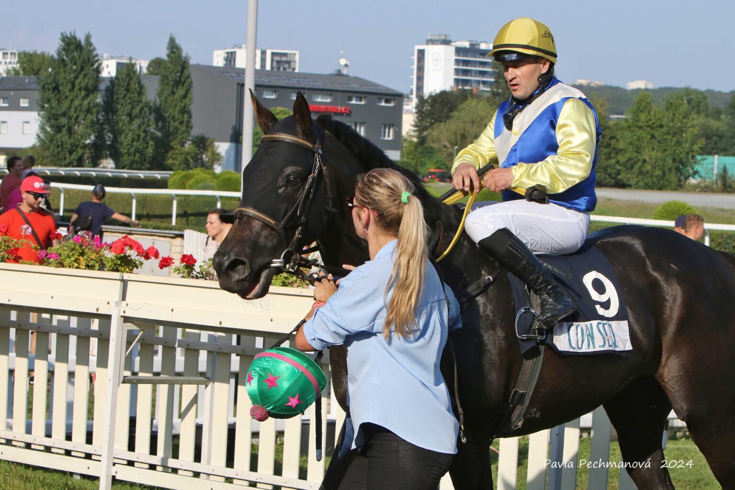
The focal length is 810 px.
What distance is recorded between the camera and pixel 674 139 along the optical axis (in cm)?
5159

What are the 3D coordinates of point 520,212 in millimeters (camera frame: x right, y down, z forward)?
(619, -133, 3293)

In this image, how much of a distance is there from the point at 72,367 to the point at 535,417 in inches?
151

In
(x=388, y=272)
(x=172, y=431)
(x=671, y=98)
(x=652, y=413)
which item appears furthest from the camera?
(x=671, y=98)

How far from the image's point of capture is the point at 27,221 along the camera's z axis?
707 centimetres

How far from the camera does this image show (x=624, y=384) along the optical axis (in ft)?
11.6

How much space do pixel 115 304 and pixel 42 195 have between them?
3185 millimetres

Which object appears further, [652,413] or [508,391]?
[652,413]

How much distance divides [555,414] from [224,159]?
67.1 meters

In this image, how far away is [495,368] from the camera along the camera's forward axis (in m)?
3.09

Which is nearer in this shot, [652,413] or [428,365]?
[428,365]

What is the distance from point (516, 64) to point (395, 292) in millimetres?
1507

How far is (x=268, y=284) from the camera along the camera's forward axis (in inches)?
118

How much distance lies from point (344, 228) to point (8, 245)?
146 inches

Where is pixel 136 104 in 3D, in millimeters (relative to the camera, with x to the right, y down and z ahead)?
(-16367, -9956, 57688)

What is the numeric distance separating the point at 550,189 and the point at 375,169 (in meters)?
0.92

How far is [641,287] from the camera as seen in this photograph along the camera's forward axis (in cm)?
356

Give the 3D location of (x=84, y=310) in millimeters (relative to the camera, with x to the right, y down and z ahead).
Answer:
(-1622, 375, 4672)

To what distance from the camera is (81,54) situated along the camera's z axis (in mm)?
54500

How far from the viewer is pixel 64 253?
568 centimetres

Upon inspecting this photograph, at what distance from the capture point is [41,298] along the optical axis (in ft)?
15.8

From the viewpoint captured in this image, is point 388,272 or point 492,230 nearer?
point 388,272

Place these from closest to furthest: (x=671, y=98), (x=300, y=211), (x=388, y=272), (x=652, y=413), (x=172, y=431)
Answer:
1. (x=388, y=272)
2. (x=300, y=211)
3. (x=652, y=413)
4. (x=172, y=431)
5. (x=671, y=98)
